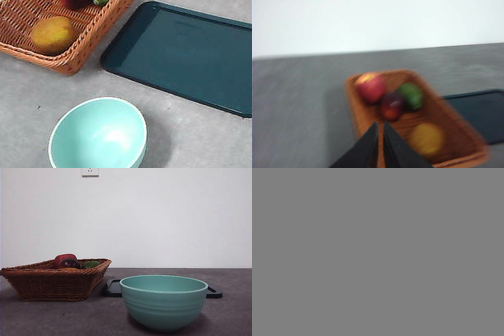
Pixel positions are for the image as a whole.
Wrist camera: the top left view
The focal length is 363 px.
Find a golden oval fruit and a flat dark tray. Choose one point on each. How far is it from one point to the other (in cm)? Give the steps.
Golden oval fruit: at (52, 34), depth ≈ 55.9 cm
Flat dark tray: at (197, 57), depth ≈ 55.6 cm
Difference across the image ≈ 22.4 cm
Depth difference = 55.9 - 55.6 = 0.3 cm
Distance = sqrt(difference across the image^2 + depth difference^2) = sqrt(22.4^2 + 0.3^2) = 22.4 cm
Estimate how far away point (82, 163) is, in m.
0.469
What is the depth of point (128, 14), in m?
0.641
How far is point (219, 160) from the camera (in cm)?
45.5
